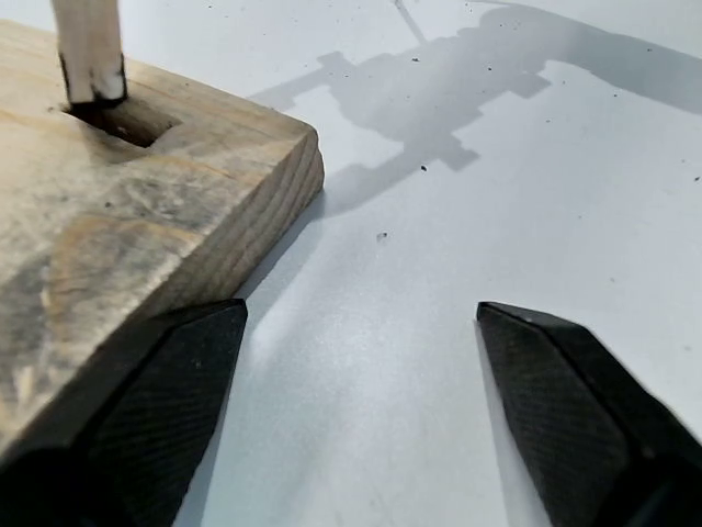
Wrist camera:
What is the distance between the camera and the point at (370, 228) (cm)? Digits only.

12.0

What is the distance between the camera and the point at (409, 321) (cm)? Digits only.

10.3

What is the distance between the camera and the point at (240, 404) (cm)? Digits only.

8.9

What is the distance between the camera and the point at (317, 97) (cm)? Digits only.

16.2

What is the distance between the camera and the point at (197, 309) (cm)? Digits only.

7.8

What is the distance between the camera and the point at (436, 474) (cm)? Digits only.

8.1

